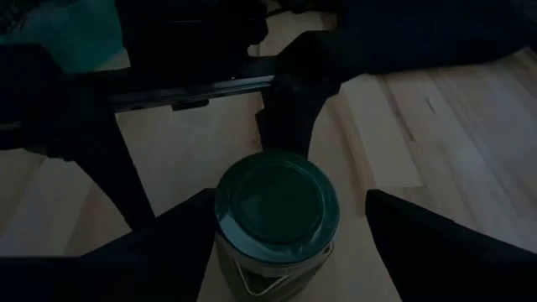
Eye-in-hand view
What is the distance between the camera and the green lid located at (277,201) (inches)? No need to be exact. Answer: ~4 in
